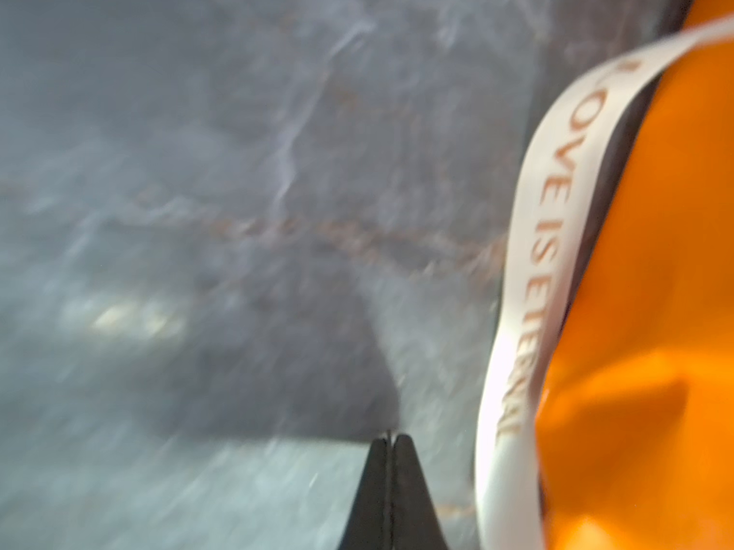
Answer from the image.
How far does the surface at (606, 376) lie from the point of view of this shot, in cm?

8.1 cm

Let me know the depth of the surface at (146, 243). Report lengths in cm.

6.7 cm

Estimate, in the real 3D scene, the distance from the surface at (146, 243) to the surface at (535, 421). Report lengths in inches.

4.6 in

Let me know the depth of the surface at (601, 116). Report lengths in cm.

7.5 cm

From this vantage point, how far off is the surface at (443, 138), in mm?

73 mm

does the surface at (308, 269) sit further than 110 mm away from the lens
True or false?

false

